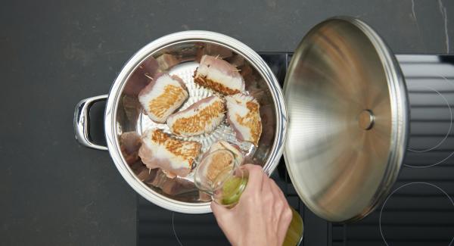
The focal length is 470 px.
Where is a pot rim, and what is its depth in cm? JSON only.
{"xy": [156, 48], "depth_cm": 66.0}
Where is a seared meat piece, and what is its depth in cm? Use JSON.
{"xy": [168, 153], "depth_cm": 71.7}
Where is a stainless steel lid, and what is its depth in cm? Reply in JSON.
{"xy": [344, 119], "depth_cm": 60.0}
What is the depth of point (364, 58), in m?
0.556
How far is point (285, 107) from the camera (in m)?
0.654
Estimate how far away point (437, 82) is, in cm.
74.4
